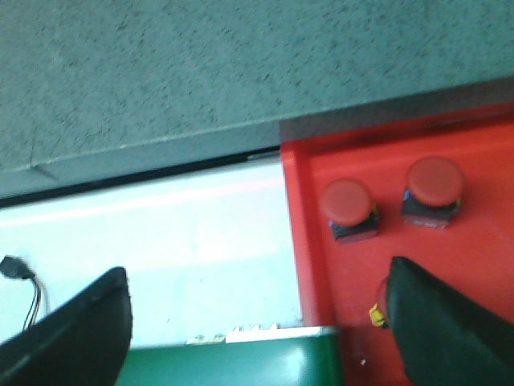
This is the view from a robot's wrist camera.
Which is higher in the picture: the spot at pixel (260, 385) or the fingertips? the fingertips
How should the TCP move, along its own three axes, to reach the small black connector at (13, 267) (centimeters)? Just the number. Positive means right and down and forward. -26.7, 16.5, 27.3
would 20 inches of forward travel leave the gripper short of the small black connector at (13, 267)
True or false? false
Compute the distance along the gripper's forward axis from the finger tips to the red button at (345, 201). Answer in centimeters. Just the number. 17.0
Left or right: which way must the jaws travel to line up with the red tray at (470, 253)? right
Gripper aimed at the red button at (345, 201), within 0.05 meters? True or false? false
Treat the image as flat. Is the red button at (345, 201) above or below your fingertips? above
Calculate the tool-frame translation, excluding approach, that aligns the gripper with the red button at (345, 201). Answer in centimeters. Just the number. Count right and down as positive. 6.3, 4.3
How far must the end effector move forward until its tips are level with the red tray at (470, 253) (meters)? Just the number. 0.187
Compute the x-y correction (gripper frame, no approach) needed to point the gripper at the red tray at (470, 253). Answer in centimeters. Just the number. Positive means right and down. 17.0, 9.6
